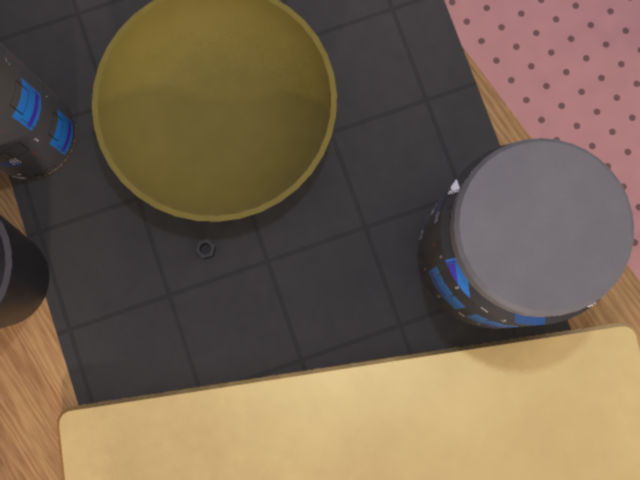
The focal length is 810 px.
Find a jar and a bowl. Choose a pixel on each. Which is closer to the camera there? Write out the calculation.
Jar: pixel (527, 236), depth ≈ 34.1 cm
Bowl: pixel (214, 105), depth ≈ 46.0 cm
Depths: 34.1 < 46.0
Closer: jar
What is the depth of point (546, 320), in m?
0.35
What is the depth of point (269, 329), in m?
0.45
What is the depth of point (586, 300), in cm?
33.8
